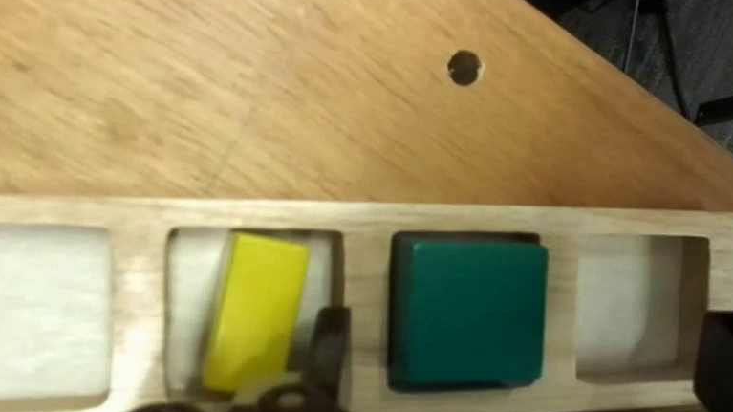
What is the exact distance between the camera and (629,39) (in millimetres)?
1173

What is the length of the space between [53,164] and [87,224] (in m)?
0.020

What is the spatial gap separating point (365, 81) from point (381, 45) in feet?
0.033

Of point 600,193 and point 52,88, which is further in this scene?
point 600,193

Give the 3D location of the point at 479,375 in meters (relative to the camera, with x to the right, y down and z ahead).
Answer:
(0.026, 0.039, 0.159)

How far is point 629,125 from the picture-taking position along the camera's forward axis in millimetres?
195

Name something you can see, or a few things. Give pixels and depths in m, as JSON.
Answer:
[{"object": "counter", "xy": [97, 70], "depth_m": 0.164}]

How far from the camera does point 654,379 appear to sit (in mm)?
185

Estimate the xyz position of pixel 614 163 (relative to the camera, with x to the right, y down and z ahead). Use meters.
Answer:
(0.069, -0.012, 0.194)

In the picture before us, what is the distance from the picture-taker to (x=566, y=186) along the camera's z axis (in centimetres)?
19.0

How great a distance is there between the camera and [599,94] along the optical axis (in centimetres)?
19.3

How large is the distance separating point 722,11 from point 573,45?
3.959ft

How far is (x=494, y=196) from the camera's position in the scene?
7.31 inches

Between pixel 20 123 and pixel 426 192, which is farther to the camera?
pixel 426 192

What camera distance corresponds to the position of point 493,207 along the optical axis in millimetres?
170

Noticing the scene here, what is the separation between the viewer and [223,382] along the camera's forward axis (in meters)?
0.149

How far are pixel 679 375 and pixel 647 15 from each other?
112.9cm
